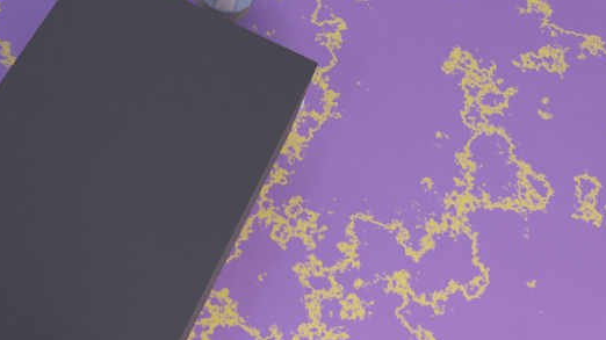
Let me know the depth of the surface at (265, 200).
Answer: 81.2cm.
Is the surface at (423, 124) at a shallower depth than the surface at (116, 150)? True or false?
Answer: False.
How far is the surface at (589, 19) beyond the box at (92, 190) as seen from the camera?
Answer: 27.9cm.
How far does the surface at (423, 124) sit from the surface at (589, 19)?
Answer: 19.6cm.
